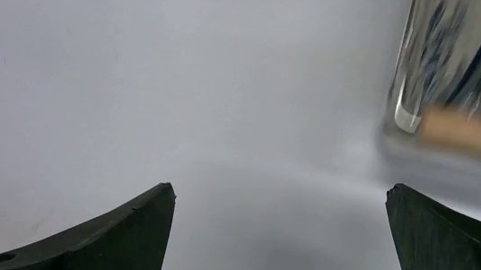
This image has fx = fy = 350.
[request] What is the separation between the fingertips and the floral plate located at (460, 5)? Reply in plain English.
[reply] Straight-line range from the fingertips to the floral plate located at (460, 5): 24.0 cm.
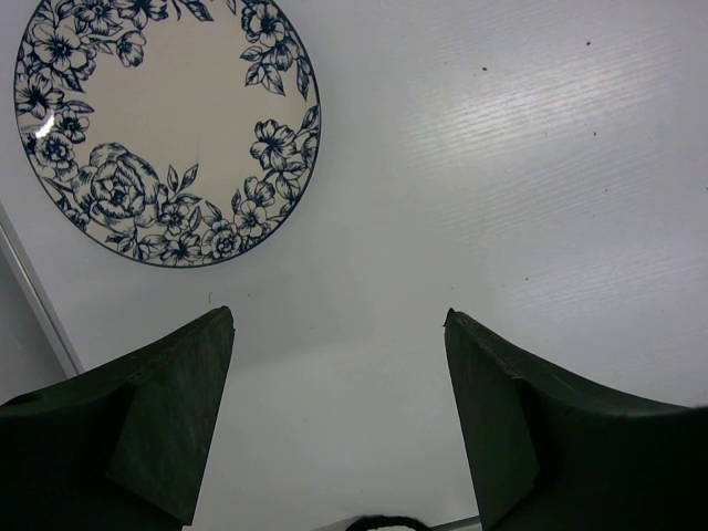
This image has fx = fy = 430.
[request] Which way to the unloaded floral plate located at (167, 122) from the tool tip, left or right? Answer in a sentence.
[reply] To reach the unloaded floral plate located at (167, 122), the hand has to go left.
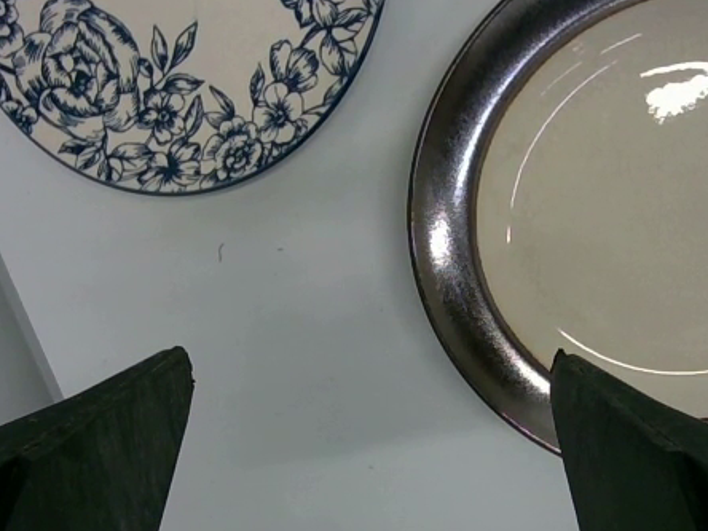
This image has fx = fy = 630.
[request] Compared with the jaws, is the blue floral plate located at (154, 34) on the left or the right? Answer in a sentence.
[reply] To reach the blue floral plate located at (154, 34), the hand has to go left.
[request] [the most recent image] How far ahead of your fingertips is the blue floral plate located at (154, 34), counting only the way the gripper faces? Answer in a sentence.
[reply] Along where the gripper points, the separation between its tips and the blue floral plate located at (154, 34) is 19.3 cm.
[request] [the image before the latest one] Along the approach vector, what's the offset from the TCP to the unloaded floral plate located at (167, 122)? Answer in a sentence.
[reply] The forward distance from the fingertips along the tool axis to the unloaded floral plate located at (167, 122) is 20.7 cm.
